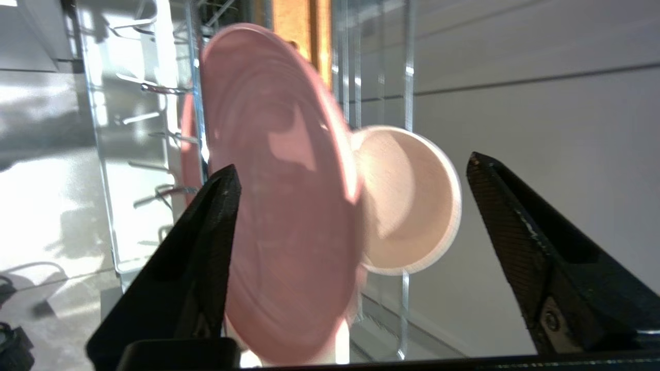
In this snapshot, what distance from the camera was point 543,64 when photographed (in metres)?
0.307

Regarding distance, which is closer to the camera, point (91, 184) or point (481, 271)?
point (481, 271)

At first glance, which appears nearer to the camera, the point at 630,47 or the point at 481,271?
the point at 630,47

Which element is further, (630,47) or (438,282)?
(438,282)

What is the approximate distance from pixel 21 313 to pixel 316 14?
28.40 inches

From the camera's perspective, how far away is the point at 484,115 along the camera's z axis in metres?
0.361

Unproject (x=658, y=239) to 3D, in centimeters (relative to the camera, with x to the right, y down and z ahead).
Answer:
(25.5, 3.6, 25.7)

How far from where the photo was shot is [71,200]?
60.2 centimetres

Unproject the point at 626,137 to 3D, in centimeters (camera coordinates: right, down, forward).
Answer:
(23.8, -4.4, 26.5)

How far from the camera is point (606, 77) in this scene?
270mm

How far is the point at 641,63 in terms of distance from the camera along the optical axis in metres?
0.252

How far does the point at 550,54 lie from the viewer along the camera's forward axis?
301mm

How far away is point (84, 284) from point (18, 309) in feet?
0.321

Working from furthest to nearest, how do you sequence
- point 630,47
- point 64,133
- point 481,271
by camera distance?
1. point 64,133
2. point 481,271
3. point 630,47

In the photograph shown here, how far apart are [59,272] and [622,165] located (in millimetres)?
817

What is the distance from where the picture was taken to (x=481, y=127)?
366 mm

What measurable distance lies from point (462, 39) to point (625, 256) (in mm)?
261

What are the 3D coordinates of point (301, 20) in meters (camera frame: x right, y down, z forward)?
(-0.019, -0.119, 0.231)

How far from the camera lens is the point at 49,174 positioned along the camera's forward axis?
58.2cm

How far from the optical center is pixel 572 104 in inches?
11.51

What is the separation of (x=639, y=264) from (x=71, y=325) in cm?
83.4

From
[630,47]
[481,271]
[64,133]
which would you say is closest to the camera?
[630,47]

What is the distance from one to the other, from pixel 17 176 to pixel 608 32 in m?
0.808
